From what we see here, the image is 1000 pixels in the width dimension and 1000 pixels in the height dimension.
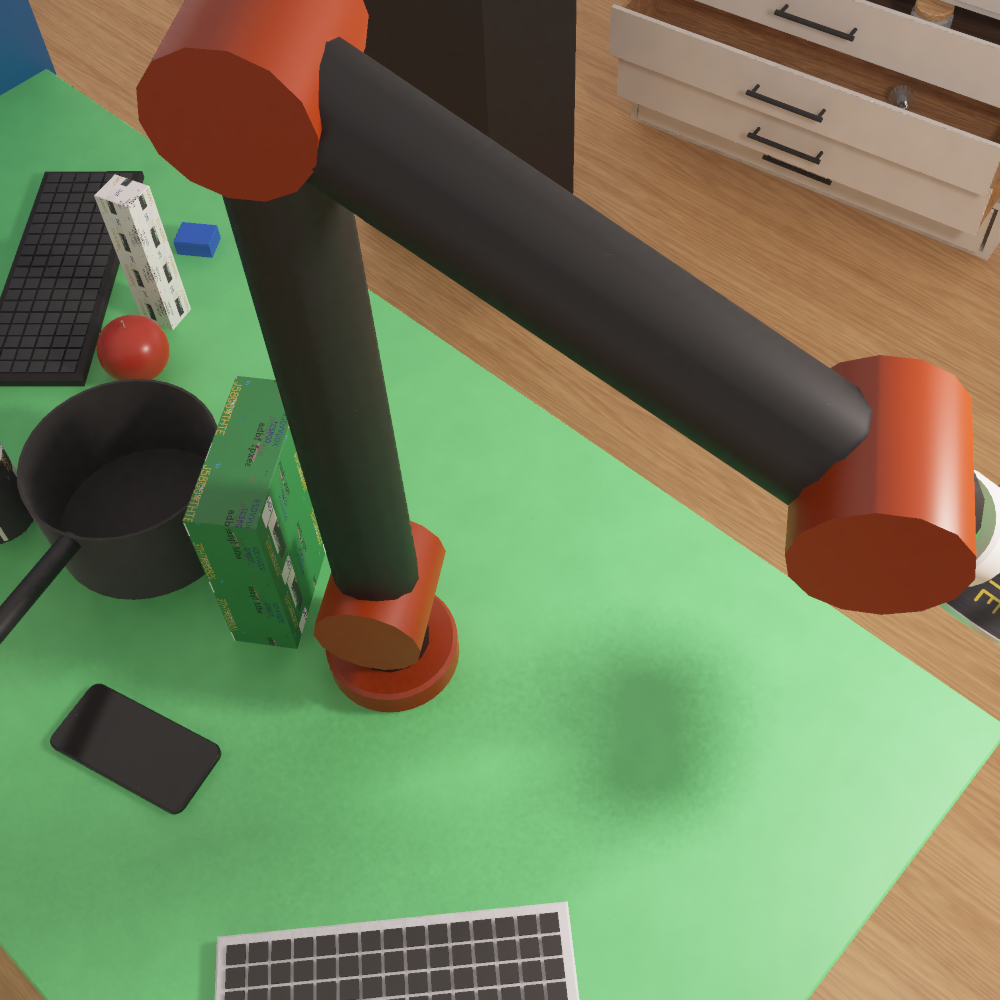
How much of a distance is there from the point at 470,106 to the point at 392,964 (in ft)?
5.524

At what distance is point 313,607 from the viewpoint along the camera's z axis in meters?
1.266

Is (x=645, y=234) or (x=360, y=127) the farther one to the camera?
(x=645, y=234)

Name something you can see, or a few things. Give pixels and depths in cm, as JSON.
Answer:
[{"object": "pot", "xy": [114, 489], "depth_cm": 135.4}, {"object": "keyboard", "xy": [58, 284], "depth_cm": 151.8}]

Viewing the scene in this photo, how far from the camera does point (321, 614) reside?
1.091 meters

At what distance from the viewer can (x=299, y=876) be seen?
1109 mm

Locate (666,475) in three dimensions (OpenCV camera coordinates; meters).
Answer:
(0.324, -0.048, 2.441)

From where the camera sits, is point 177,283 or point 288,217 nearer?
point 288,217

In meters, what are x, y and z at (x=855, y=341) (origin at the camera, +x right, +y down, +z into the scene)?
(0.744, -0.332, 2.621)

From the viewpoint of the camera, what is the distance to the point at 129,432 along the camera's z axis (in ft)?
4.449

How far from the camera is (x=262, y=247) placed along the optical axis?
74.0cm

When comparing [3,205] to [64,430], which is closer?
[64,430]

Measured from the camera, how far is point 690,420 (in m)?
0.666

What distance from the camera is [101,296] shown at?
150.8 centimetres

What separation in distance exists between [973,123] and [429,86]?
1118 mm

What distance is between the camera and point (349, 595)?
1.078 meters

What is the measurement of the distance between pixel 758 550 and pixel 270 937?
146.6 cm

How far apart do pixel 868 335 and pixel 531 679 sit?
168.2 centimetres
